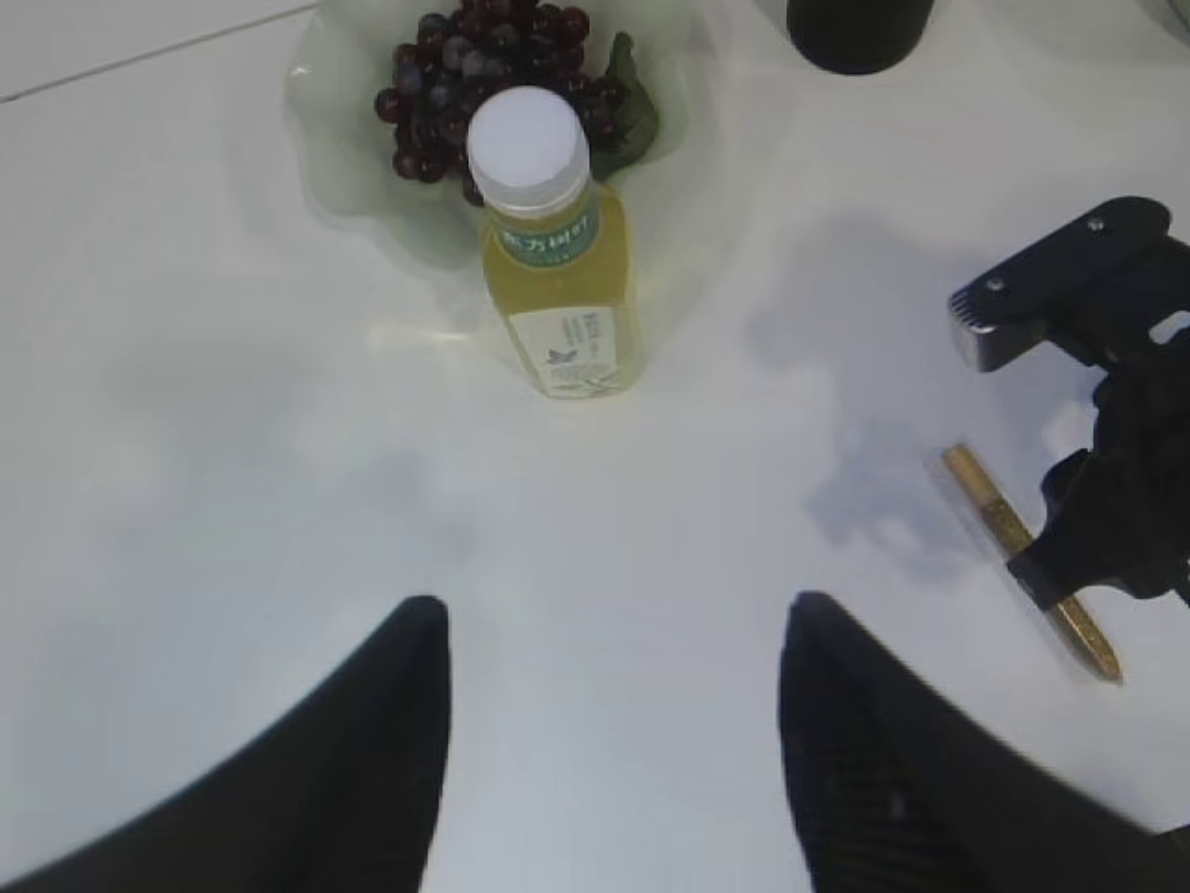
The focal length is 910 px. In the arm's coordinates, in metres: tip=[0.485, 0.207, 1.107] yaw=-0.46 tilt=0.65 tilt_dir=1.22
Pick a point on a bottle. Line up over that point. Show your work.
Bottle: pixel (555, 233)
Spot straight below the gripper: (659, 674)
Error right in the picture ≈ -0.033 m
Error up in the picture ≈ 0.151 m
Picture right, in the arm's axes = (cos(yaw), sin(yaw)) = (cos(-0.46), sin(-0.46)) = (0.896, -0.444)
Picture up, in the arm's axes = (-sin(yaw), cos(yaw)) = (0.444, 0.896)
Move = error right × picture right + error up × picture up = -0.033 × (0.896, -0.444) + 0.151 × (0.444, 0.896) = (0.037, 0.150) m
Goal = tip + move = (0.485, 0.207) + (0.037, 0.150) = (0.522, 0.357) m
Distance to move = √(0.037² + 0.150²) = 0.154 m
Lined up before the move (within 0.02 m)? 0.154 ≥ 0.02, so no
